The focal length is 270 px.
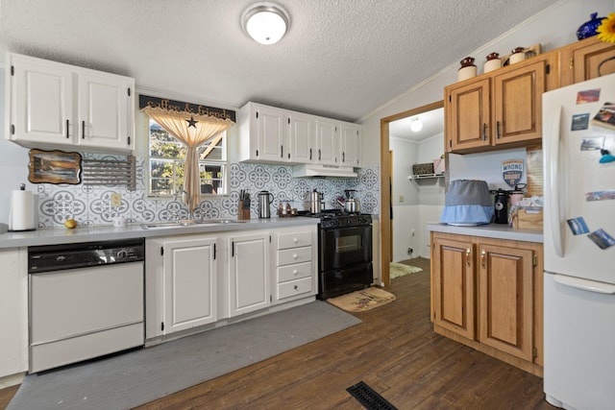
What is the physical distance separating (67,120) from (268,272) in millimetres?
2079

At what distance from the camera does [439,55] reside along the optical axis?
9.00ft

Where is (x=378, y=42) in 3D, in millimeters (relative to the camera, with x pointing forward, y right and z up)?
(2496, 661, 1520)

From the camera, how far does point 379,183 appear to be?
368 cm

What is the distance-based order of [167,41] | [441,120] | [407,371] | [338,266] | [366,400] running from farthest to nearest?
[441,120], [338,266], [167,41], [407,371], [366,400]

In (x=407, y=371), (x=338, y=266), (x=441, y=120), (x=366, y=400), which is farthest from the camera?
(x=441, y=120)

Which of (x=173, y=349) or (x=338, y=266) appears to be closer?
(x=173, y=349)

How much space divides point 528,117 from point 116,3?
10.0 feet

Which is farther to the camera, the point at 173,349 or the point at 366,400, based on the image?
the point at 173,349

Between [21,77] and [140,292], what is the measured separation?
177 centimetres

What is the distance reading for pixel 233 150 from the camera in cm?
319

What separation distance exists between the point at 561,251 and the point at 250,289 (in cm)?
231

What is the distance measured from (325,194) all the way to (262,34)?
7.76ft

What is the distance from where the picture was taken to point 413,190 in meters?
5.26

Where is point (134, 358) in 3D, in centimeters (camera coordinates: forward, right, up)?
(197, -128, -114)

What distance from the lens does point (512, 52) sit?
7.52 ft

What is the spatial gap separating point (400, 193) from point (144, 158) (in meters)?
4.14

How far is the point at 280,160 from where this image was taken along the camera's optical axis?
3188mm

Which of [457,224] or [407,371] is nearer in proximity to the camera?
[407,371]

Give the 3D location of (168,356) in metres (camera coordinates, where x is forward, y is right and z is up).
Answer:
(2.01, -1.05, -1.14)

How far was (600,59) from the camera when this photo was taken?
170cm

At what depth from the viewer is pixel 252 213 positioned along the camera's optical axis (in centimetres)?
333

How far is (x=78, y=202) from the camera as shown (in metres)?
2.35
